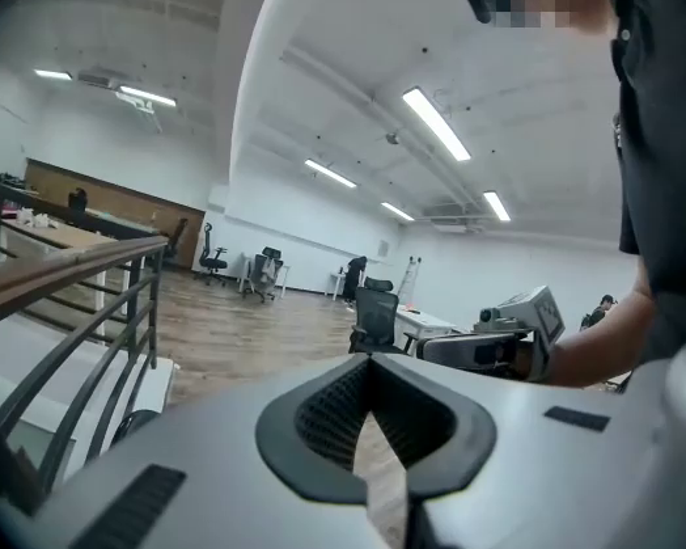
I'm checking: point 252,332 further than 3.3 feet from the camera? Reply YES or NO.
YES
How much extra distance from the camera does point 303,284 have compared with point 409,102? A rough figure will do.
14 feet
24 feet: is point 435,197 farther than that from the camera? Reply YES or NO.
NO
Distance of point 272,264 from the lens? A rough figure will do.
11 feet
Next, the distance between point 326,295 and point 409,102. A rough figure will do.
17 feet
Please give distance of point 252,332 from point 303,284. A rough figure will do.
10 feet
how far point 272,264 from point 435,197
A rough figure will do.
14 feet
